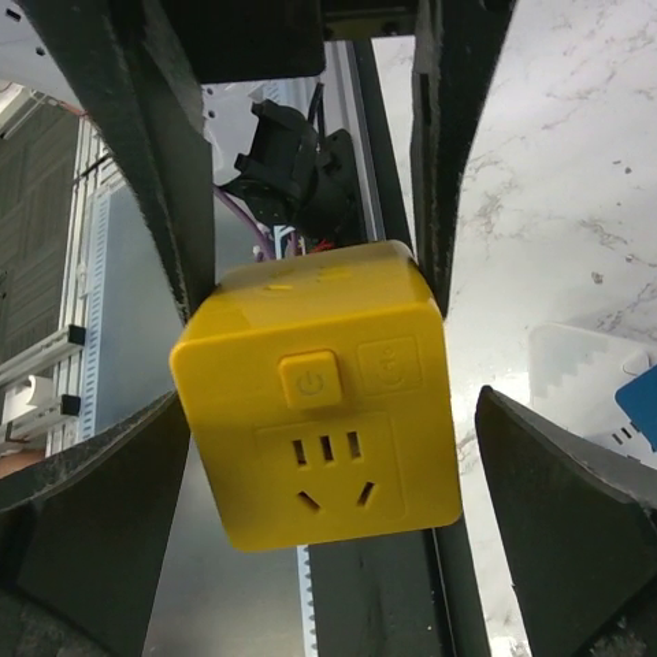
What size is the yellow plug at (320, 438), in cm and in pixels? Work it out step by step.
True size ≈ 7.6 cm
Endpoints: (293, 259), (336, 539)
Size in the image = √((336 - 293)² + (539 - 259)²) = 283 px
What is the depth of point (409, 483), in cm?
12.5
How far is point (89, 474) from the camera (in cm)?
9.1
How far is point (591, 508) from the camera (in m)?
0.082
